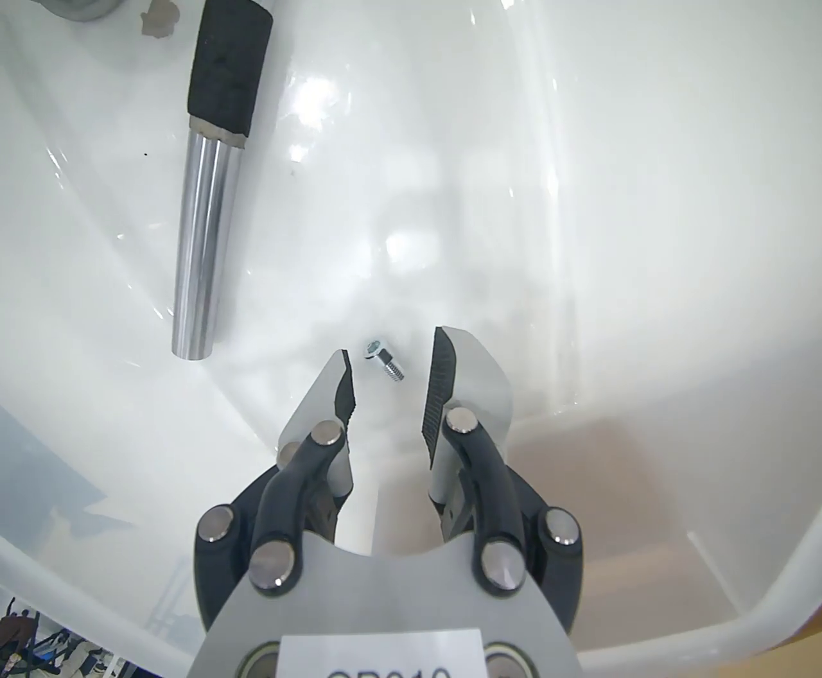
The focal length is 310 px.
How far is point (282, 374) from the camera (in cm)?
15.6
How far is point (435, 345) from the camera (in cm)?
11.5
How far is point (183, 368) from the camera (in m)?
0.157
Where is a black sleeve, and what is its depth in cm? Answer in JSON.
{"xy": [228, 70], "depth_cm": 8.7}
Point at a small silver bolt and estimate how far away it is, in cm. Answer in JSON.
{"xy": [382, 357], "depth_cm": 14.7}
